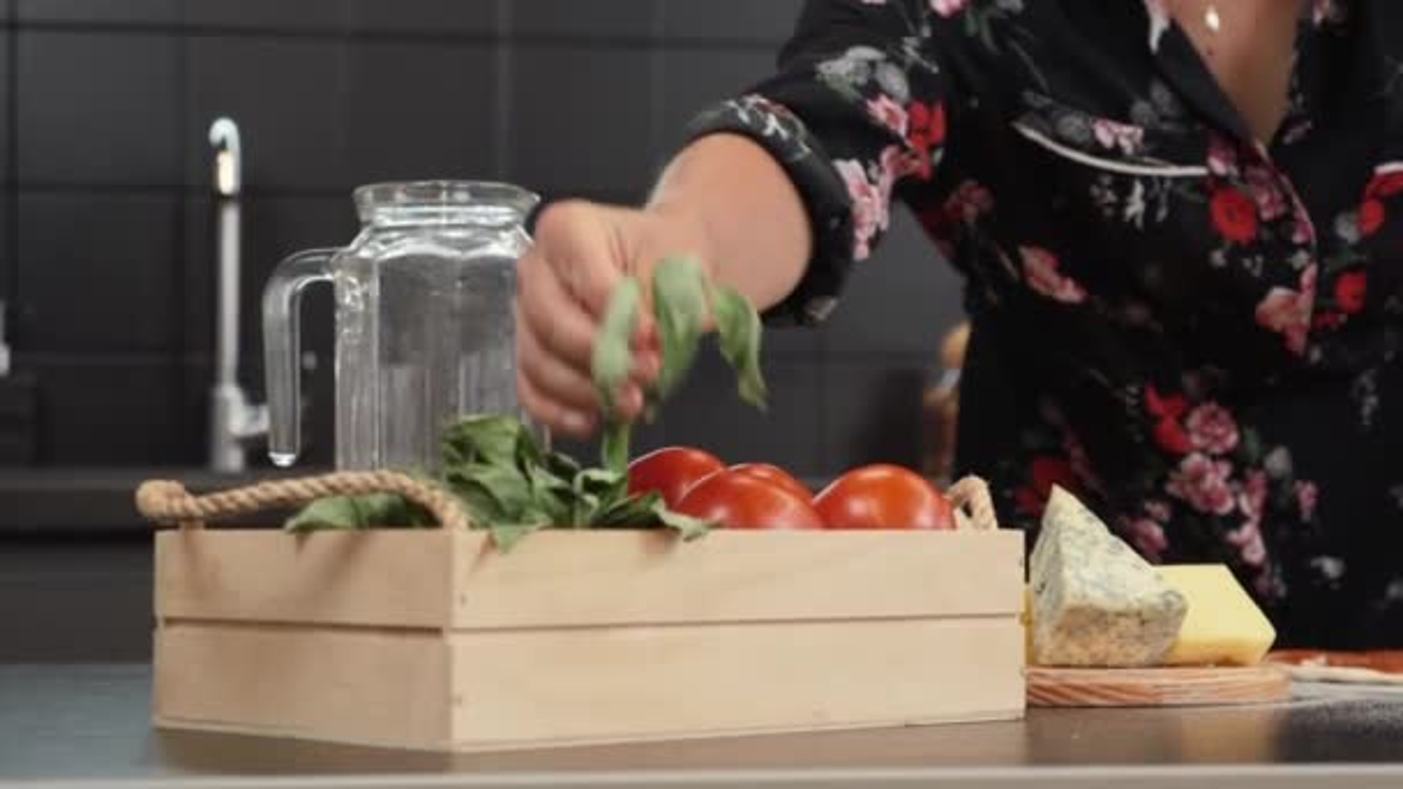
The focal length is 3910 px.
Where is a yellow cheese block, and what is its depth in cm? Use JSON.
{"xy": [1205, 619], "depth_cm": 216.4}
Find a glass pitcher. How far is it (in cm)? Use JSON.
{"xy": [404, 321], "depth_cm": 212.5}
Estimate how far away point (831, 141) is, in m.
2.320
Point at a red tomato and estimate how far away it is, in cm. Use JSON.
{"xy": [748, 504], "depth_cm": 193.7}
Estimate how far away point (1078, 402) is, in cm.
271.3
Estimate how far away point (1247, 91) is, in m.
2.621
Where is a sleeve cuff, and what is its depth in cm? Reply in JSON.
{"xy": [813, 197], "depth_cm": 223.9}
